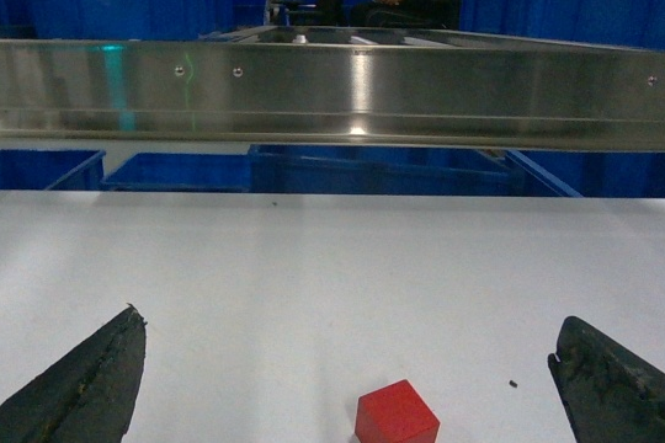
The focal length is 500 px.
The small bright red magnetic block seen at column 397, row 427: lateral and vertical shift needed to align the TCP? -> 0.040 metres right, then 0.169 metres down
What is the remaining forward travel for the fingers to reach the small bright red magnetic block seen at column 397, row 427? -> about 0.106 metres
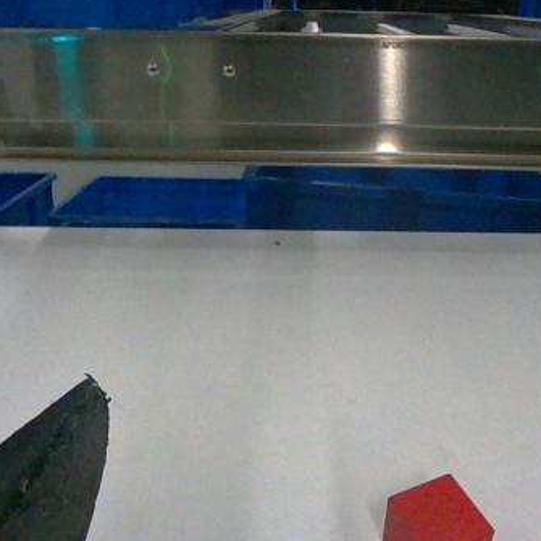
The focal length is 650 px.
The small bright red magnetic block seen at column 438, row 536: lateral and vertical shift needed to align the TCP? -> 0.040 metres right, then 0.168 metres down
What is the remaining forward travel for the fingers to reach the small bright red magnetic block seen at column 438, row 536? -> about 0.105 metres
